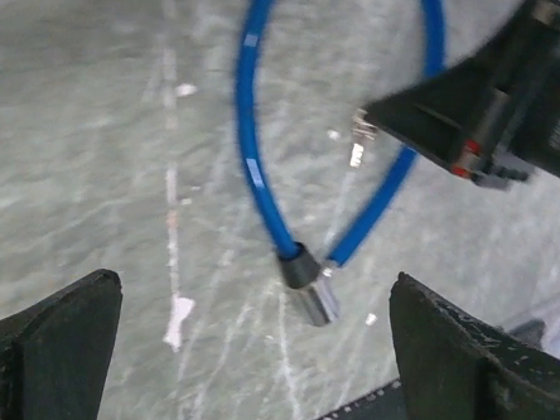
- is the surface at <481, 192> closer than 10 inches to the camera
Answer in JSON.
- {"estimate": false}
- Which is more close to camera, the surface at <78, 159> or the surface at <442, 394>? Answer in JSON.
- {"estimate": "surface at <442, 394>"}
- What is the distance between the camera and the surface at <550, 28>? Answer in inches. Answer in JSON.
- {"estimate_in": 10.6}
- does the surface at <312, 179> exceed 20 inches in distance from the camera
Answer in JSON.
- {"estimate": false}
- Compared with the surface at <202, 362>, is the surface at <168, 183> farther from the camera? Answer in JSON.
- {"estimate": false}
